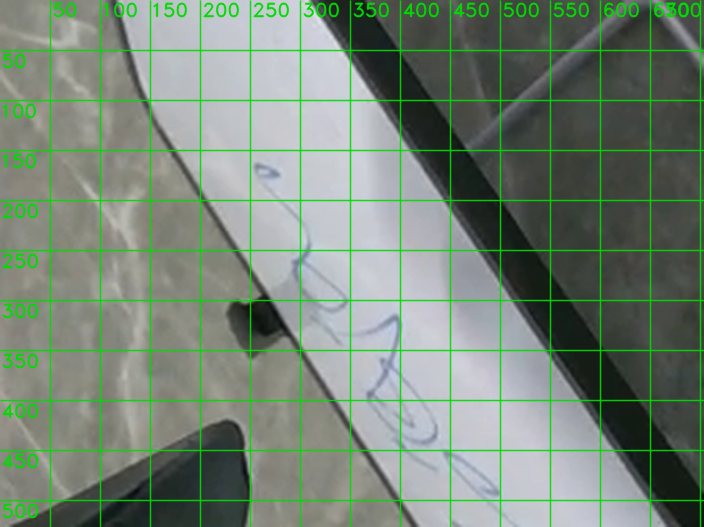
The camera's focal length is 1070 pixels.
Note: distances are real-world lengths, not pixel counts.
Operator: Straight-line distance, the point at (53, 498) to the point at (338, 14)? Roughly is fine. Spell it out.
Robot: thirty-nine centimetres
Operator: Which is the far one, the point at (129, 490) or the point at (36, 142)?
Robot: the point at (36, 142)
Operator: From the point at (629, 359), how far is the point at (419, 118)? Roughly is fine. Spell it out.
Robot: eighteen centimetres
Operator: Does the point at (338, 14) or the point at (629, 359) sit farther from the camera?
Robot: the point at (629, 359)
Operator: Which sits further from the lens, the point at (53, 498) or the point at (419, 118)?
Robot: the point at (53, 498)
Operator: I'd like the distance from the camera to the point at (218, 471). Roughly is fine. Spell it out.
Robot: fourteen centimetres
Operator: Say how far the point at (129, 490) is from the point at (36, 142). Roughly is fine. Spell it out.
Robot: thirty-five centimetres
